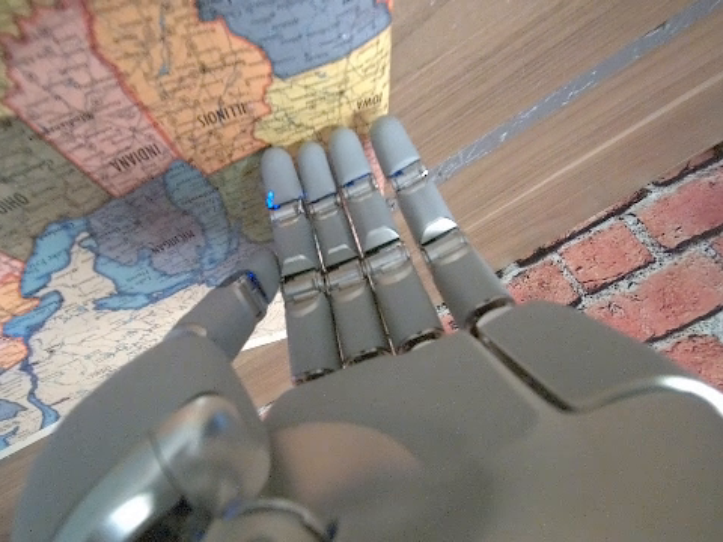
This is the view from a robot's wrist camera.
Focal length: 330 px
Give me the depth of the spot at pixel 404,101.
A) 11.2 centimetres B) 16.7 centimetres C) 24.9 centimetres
B
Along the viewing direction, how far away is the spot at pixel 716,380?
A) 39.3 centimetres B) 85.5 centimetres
A
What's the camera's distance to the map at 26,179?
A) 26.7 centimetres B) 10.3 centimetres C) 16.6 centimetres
B
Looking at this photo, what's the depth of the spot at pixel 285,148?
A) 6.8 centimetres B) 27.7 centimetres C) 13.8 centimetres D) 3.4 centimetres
C
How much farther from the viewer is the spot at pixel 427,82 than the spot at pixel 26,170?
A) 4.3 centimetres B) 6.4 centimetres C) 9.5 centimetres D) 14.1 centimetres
B
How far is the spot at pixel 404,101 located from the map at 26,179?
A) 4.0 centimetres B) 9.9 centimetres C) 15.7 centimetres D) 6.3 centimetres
C
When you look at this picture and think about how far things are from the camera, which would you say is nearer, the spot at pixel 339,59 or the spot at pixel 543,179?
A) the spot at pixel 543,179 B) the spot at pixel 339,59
B
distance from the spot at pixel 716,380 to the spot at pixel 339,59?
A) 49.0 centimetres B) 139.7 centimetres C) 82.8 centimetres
A
